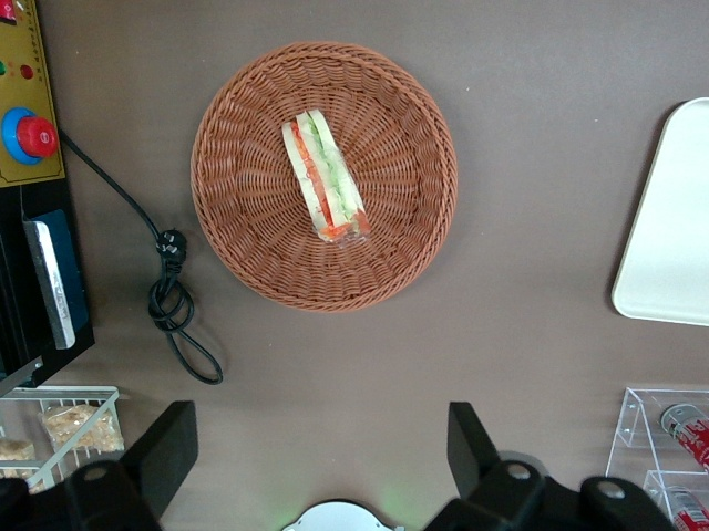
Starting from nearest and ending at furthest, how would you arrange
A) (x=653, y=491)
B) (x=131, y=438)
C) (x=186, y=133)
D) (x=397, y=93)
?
(x=397, y=93) → (x=186, y=133) → (x=653, y=491) → (x=131, y=438)

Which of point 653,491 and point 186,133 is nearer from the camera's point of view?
point 186,133

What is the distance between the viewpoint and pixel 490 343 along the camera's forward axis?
1.912 ft

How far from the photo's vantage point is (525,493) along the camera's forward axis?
0.314 ft

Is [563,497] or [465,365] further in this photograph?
[465,365]

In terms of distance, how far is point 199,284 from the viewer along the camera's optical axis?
0.57 metres

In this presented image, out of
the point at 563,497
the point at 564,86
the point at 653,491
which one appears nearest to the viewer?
the point at 563,497

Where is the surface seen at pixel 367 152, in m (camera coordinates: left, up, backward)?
(-0.011, 0.136, -0.491)

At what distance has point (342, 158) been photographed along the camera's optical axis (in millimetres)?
442

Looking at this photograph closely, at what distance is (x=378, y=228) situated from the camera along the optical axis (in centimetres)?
52.4

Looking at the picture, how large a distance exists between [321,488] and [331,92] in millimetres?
580

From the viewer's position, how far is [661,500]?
546 millimetres

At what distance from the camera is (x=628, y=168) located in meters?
0.50

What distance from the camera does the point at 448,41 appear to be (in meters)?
0.47

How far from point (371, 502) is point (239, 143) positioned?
57.3 cm

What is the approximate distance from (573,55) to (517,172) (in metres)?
0.13

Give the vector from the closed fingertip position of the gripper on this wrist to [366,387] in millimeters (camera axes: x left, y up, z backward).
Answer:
(-24, -114, -450)

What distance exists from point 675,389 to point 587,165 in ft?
1.14

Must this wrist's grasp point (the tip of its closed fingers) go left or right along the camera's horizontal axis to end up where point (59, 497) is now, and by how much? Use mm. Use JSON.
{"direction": "left", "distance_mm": 58}

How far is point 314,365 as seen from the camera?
60.5 cm

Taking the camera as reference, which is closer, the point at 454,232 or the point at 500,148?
the point at 500,148

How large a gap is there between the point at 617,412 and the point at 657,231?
0.871ft

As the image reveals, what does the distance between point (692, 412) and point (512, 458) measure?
252 millimetres

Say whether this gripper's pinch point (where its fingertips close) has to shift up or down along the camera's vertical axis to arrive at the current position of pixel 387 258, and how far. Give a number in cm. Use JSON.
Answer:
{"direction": "up", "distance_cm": 6.8}

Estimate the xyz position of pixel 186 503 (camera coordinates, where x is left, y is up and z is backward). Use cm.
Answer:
(27.9, -38.1, -69.7)

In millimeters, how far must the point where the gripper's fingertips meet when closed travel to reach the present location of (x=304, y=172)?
317

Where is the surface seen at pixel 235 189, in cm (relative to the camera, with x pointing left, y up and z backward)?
(14.7, 9.8, -51.5)
